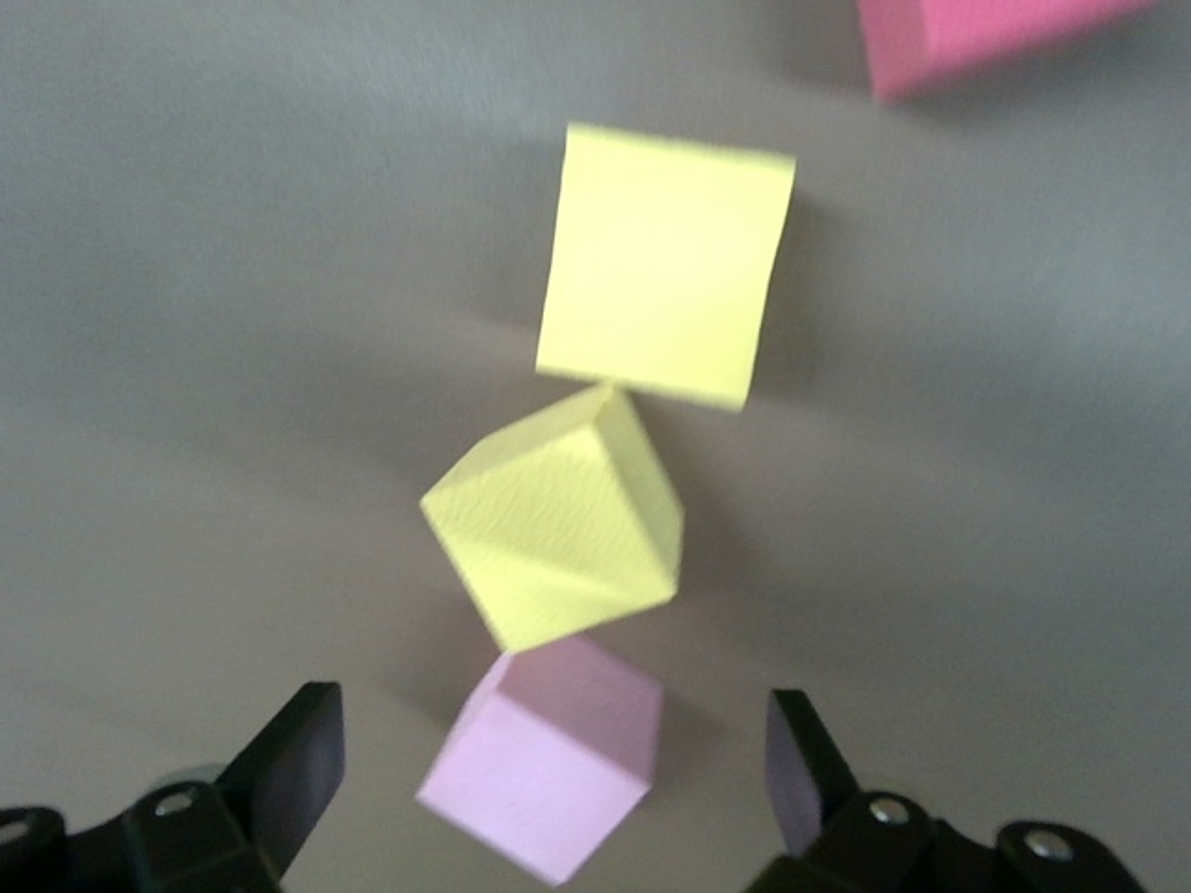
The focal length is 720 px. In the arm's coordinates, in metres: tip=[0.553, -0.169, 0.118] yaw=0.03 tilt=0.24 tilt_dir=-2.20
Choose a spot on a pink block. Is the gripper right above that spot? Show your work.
Pink block: pixel (544, 763)
Going straight down, the gripper lands at: (596, 602)
Offset right in the picture ≈ -0.021 m
Offset up in the picture ≈ -0.066 m
Picture right, in the arm's axes = (cos(yaw), sin(yaw)) = (cos(0.03), sin(0.03)) = (1.000, 0.030)
Picture up, in the arm's axes = (-sin(yaw), cos(yaw)) = (-0.030, 1.000)
Move = offset right × picture right + offset up × picture up = -0.021 × (1.000, 0.030) + (-0.066) × (-0.030, 1.000) = (-0.019, -0.067) m
Target = tip + move = (0.553, -0.169) + (-0.019, -0.067) = (0.534, -0.236) m
Distance to move = √((-0.019)² + (-0.067)²) = 0.070 m
Lined up (within 0.02 m)? 0.070 ≥ 0.02, so no
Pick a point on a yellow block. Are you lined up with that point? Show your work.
Yellow block: pixel (667, 231)
Going straight down, the gripper lands at: (596, 602)
Offset right in the picture ≈ 0.021 m
Offset up in the picture ≈ 0.109 m
Picture right, in the arm's axes = (cos(yaw), sin(yaw)) = (cos(0.03), sin(0.03)) = (1.000, 0.030)
Picture up, in the arm's axes = (-sin(yaw), cos(yaw)) = (-0.030, 1.000)
Move = offset right × picture right + offset up × picture up = 0.021 × (1.000, 0.030) + 0.109 × (-0.030, 1.000) = (0.018, 0.110) m
Target = tip + move = (0.553, -0.169) + (0.018, 0.110) = (0.571, -0.059) m
Distance to move = √(0.018² + 0.110²) = 0.111 m
Lined up (within 0.02 m)? 0.111 ≥ 0.02, so no
